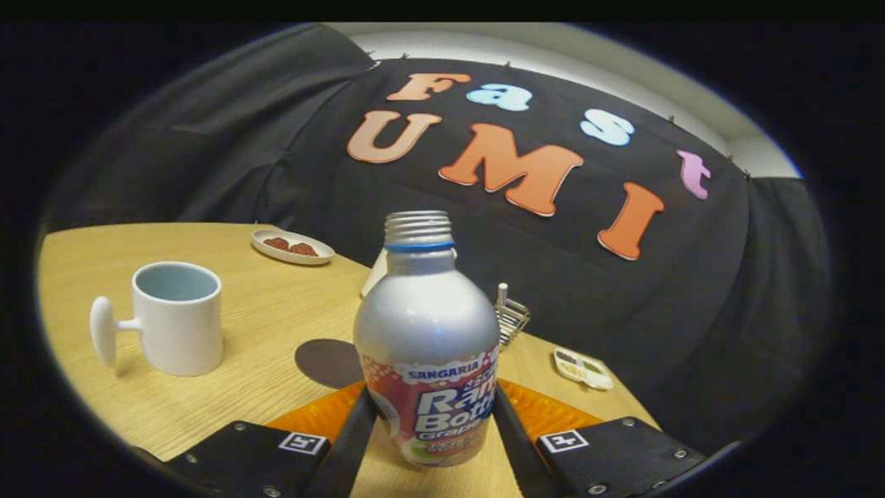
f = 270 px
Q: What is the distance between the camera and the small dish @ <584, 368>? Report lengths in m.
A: 0.55m, roughly.
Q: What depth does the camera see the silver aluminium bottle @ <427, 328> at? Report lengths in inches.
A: Roughly 4in from the viewpoint.
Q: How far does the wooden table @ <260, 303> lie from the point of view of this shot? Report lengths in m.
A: Its depth is about 0.33m.
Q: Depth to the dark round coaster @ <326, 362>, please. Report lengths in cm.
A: Maybe 28cm.
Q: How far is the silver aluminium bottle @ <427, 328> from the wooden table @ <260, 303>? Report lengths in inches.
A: The distance is about 13in.
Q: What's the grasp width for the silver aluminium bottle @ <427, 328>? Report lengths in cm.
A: Close to 6cm.
